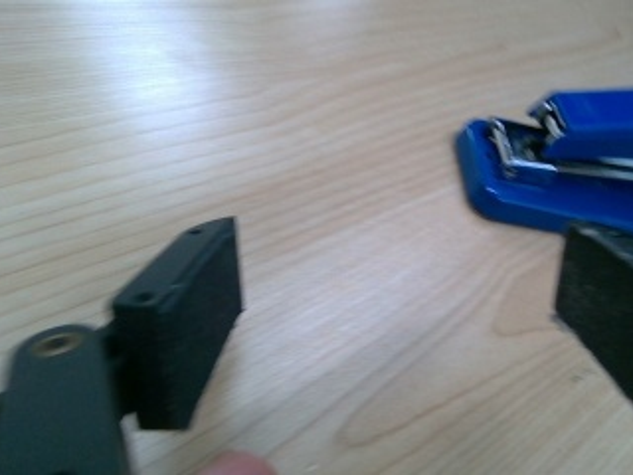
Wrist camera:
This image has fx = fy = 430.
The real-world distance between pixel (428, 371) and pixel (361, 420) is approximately 24 millimetres.
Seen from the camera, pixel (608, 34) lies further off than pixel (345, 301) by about 165 millimetres.
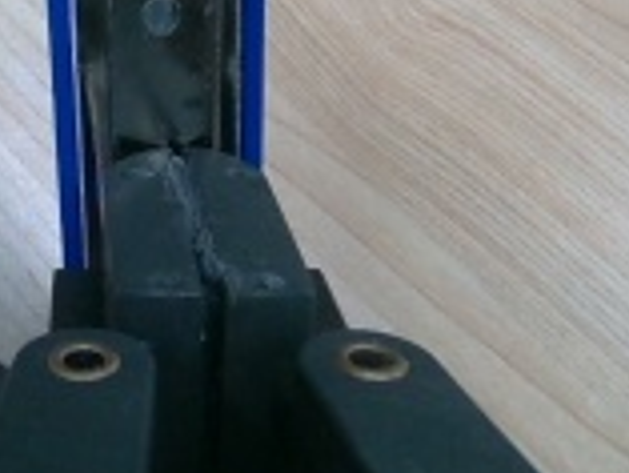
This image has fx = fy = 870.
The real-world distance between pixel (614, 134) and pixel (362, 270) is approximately 73 millimetres.
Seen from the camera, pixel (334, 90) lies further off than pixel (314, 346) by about 130 millimetres.
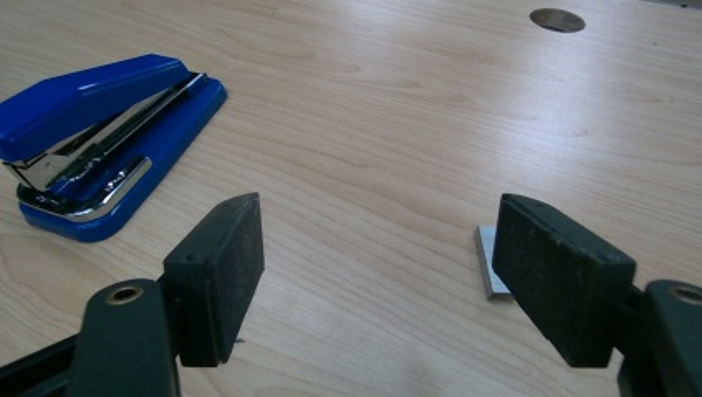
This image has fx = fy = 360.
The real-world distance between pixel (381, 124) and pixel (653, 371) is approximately 199 millimetres.
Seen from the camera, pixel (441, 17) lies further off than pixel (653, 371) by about 280 millimetres.
